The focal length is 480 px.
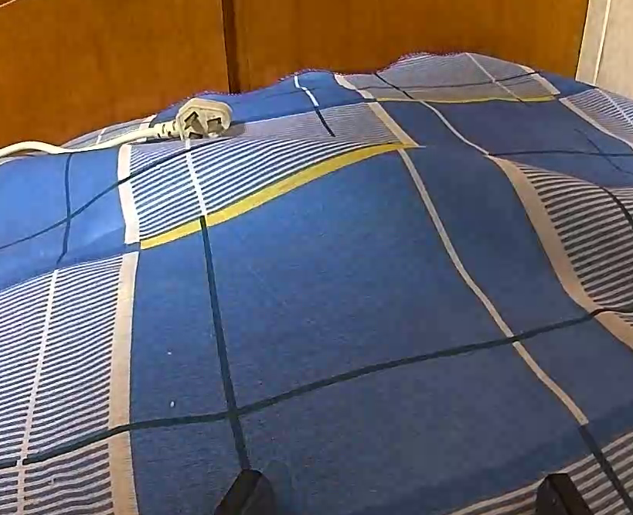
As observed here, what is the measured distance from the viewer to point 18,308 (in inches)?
7.45

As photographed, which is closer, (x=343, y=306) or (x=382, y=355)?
(x=382, y=355)

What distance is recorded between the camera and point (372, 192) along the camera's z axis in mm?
203

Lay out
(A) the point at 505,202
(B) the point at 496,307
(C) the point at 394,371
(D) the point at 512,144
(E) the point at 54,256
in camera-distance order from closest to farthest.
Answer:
(C) the point at 394,371
(B) the point at 496,307
(A) the point at 505,202
(E) the point at 54,256
(D) the point at 512,144

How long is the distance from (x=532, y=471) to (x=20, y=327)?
0.674ft

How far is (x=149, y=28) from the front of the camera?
36.6cm

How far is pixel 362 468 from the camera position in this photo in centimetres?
11.6

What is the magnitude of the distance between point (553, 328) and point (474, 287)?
3.4 cm

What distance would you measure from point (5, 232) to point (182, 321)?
0.567 ft

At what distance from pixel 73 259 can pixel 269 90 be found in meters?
0.245

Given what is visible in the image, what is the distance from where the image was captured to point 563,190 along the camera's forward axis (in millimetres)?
183

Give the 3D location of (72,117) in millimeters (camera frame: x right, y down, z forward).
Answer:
(-227, -136, 385)

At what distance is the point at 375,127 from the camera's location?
313mm

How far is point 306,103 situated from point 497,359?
10.76 inches

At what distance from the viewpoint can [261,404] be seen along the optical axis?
0.447 ft

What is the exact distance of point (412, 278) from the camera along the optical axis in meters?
0.177

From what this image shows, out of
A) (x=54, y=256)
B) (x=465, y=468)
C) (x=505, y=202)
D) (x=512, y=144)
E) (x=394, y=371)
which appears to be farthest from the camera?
(x=512, y=144)

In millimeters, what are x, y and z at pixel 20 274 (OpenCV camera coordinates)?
(-154, 1, 213)

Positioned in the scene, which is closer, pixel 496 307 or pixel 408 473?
pixel 408 473

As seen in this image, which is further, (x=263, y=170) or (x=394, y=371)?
(x=263, y=170)

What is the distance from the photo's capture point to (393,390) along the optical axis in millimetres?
136

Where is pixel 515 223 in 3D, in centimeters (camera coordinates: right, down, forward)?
(8.1, -1.6, 18.5)

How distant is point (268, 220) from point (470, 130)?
171 millimetres
